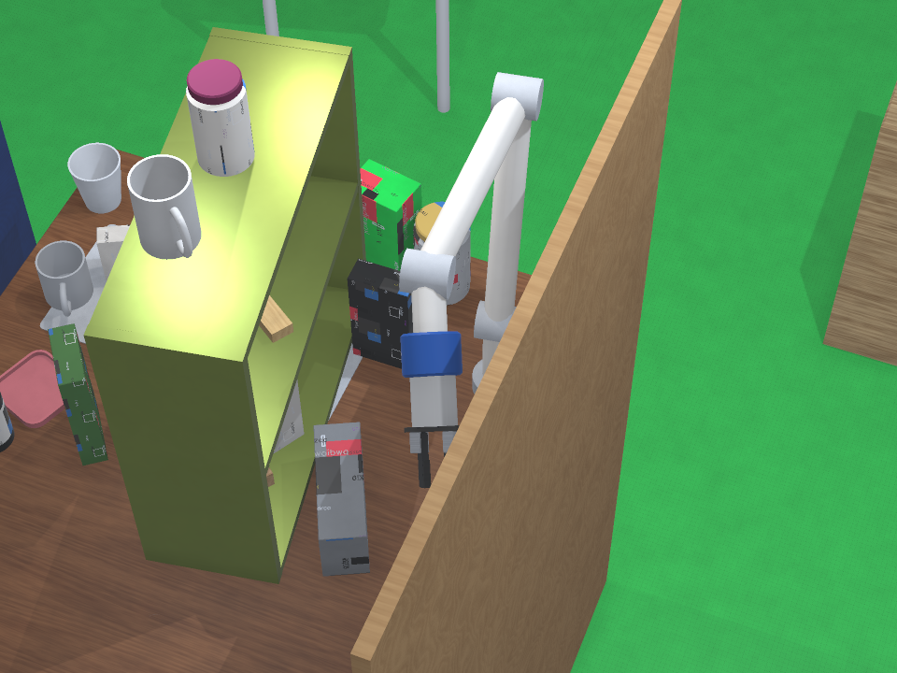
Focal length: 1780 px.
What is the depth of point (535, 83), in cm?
219.2
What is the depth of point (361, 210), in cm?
250.4
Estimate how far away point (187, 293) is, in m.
2.025
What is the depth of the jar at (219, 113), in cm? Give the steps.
Actual size: about 14.2 cm
Endpoints: (211, 60), (230, 174)
Apparent size = sqrt((230 - 211)^2 + (174 - 60)^2) = 116 px
Distance = focal length * actual size / apparent size = 1780 * 14.2 / 116 = 217.9 cm
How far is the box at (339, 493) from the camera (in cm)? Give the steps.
Actual size: about 20.3 cm
Endpoints: (335, 423), (345, 574)
Apparent size = sqrt((345 - 335)^2 + (574 - 423)^2) = 151 px
Distance = focal length * actual size / apparent size = 1780 * 20.3 / 151 = 239.3 cm
